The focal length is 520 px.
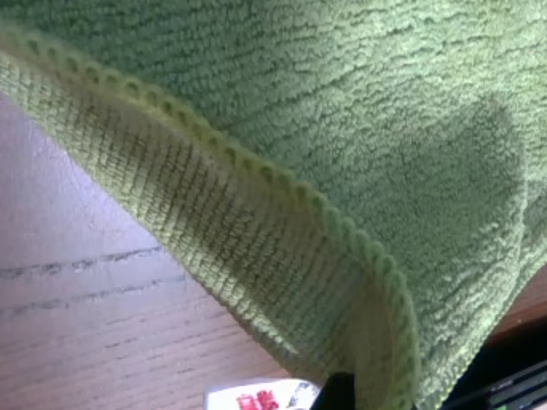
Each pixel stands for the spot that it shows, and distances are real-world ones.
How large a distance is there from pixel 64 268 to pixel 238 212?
0.065 m

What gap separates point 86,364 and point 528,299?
8.16 inches

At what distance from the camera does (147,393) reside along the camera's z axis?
0.197 m

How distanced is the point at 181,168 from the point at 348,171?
4.4cm

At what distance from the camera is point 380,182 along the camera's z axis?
0.451 feet

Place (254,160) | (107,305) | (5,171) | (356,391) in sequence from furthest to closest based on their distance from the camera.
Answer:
(107,305)
(5,171)
(254,160)
(356,391)

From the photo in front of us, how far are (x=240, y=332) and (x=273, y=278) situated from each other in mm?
86

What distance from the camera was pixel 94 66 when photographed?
10.4cm

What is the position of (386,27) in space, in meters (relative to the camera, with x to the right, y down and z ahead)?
(0.027, -0.043, 0.123)

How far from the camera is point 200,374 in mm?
201

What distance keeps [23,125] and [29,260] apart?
40 mm

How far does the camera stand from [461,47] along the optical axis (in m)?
0.133

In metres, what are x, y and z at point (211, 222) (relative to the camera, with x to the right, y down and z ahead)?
(-0.013, 0.004, 0.115)

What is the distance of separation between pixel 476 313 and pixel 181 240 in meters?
0.085

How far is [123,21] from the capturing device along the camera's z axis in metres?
0.109

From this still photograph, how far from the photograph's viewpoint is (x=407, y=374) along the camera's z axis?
0.085m

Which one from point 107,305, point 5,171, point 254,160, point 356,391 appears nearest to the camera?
point 356,391

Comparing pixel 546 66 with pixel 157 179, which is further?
pixel 546 66

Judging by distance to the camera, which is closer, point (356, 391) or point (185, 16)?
point (356, 391)

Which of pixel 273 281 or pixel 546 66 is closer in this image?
pixel 273 281

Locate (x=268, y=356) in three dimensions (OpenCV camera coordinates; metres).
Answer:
(-0.001, 0.060, 0.208)

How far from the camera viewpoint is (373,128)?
0.440 feet

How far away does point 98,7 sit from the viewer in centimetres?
10.7
